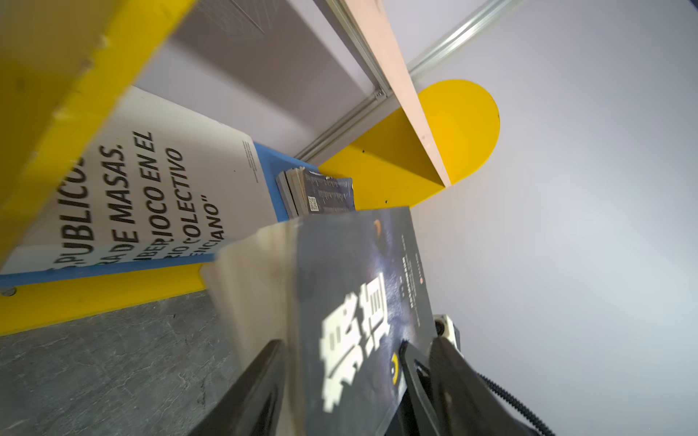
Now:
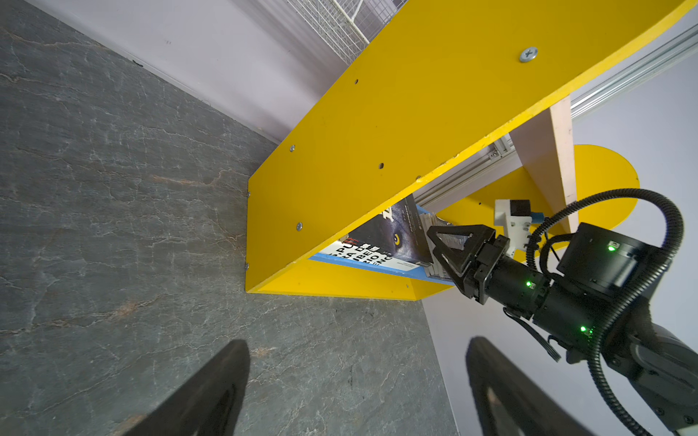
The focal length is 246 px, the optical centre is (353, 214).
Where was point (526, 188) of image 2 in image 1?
[405, 130]
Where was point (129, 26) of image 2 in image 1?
out of view
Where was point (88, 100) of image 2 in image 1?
out of view
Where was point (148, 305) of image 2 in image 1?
out of view
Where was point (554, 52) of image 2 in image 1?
out of view
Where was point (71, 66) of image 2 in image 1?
out of view
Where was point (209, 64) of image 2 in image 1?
out of view
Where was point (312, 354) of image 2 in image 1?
[122, 394]
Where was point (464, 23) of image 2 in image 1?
out of view
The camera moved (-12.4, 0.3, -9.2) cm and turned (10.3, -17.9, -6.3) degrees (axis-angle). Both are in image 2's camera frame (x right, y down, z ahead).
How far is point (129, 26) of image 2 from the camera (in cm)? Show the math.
Match in image 1: out of view, so can't triangulate
Depth by eye ≈ 38.4 cm
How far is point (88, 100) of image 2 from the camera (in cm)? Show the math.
Match in image 1: out of view, so can't triangulate
Depth by eye ≈ 32.4 cm
